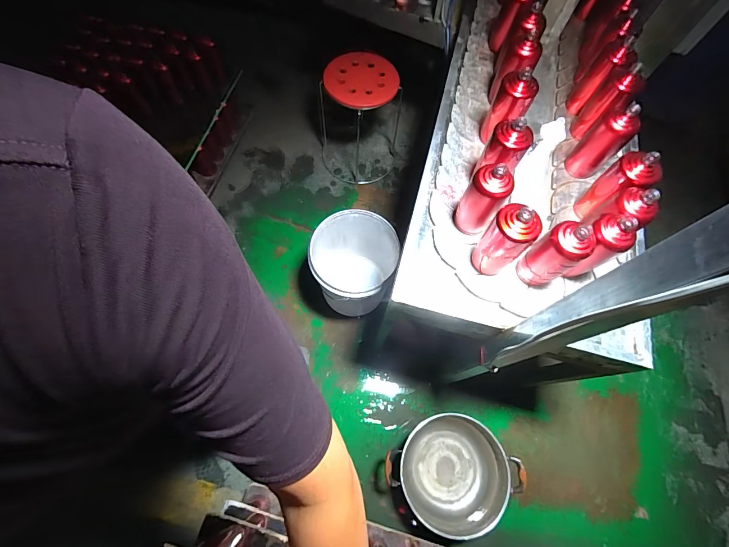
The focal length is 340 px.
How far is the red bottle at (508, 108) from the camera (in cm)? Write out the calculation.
Endpoints: (522, 69), (485, 144)
Actual span ≈ 20.5 cm
Span in pixels = √((522 − 485)² + (144 − 69)²) = 84 px
Depth = focal length × actual span / span in pixels = 340 × 20.5 / 84 = 83.0 cm
